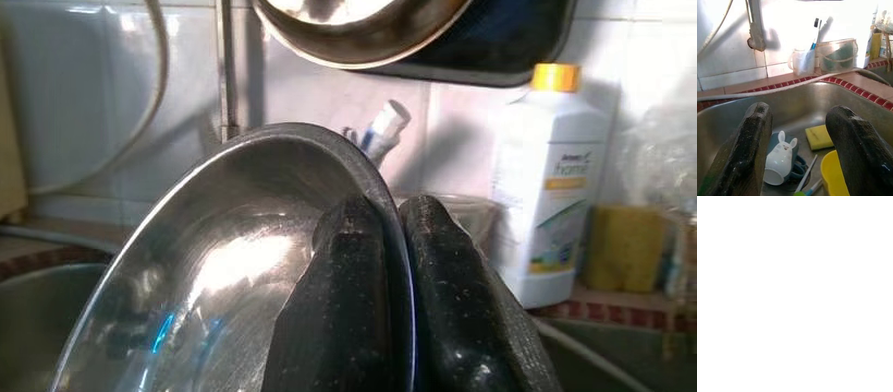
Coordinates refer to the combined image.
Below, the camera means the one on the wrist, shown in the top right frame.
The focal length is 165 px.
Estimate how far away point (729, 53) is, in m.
0.451
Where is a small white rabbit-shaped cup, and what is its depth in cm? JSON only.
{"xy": [779, 157], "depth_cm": 35.4}
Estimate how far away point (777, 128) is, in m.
0.496
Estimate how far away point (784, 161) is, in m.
0.353
